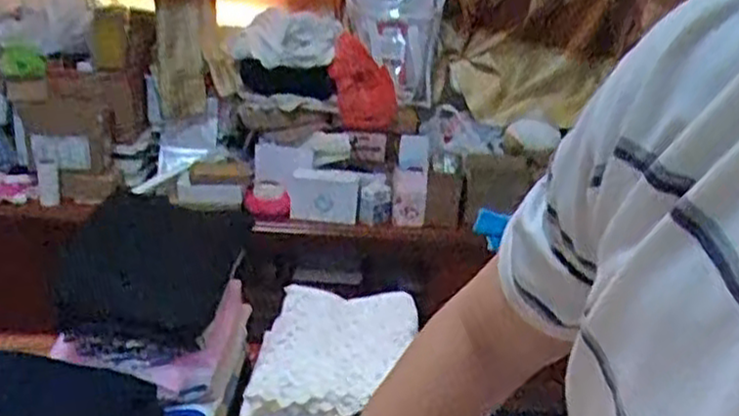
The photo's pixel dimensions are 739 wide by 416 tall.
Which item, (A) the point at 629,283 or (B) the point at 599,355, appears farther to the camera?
(B) the point at 599,355

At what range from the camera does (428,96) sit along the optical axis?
77.48 inches

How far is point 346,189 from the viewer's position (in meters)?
1.795

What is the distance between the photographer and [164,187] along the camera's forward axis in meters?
1.830

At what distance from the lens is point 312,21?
1.895 m

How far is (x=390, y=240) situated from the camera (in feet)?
5.858

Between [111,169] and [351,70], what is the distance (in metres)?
0.605

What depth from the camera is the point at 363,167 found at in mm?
1858

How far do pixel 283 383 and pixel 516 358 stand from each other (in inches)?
23.15

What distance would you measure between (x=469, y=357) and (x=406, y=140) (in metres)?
1.424

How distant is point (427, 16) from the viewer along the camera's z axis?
2.001 m

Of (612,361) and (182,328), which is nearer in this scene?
(612,361)

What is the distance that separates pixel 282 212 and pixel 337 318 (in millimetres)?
659

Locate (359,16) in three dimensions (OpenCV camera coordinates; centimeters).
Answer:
(-2.6, -49.1, 196.7)

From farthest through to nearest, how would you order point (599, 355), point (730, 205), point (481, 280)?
point (481, 280) → point (599, 355) → point (730, 205)

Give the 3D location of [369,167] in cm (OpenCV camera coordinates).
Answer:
(0.1, -9.8, 186.5)

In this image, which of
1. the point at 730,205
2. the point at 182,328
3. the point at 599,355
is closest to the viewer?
the point at 730,205

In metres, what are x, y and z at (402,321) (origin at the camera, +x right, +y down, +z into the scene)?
(0.052, 0.179, 1.212)

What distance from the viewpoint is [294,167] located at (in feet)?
5.955

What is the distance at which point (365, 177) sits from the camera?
1827mm

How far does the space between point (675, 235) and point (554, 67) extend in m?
1.774

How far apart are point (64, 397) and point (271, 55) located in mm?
1132

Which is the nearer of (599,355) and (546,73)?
(599,355)
